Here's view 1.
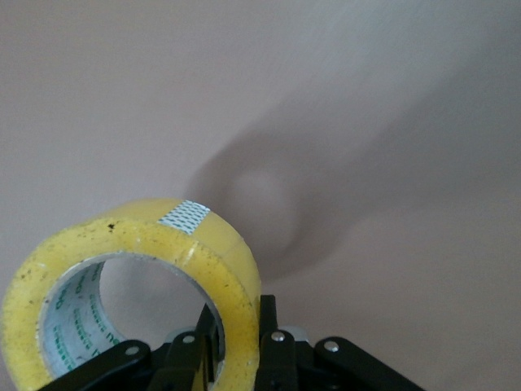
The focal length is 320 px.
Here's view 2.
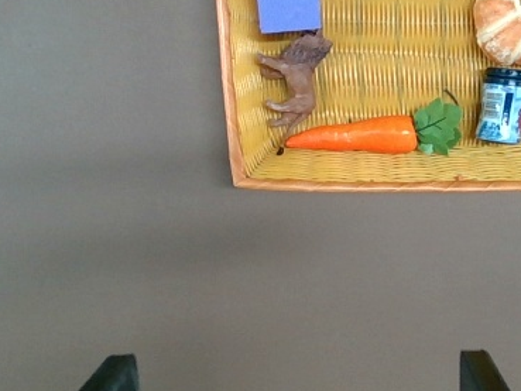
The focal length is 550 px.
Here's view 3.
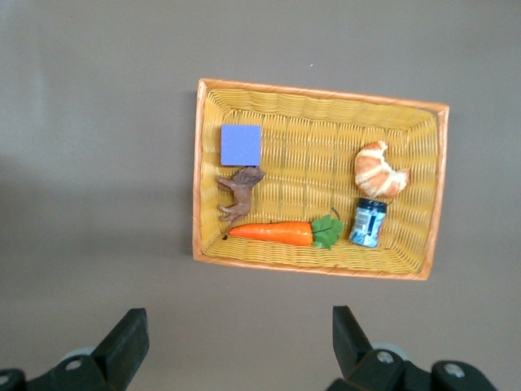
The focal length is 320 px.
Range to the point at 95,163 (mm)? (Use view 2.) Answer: Approximately 649 millimeters
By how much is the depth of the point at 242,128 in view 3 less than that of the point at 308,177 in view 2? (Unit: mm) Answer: 92 millimeters
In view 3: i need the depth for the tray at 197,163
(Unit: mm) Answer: Approximately 480 millimeters
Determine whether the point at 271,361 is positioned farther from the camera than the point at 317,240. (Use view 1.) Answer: No
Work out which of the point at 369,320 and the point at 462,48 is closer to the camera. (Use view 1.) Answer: The point at 462,48
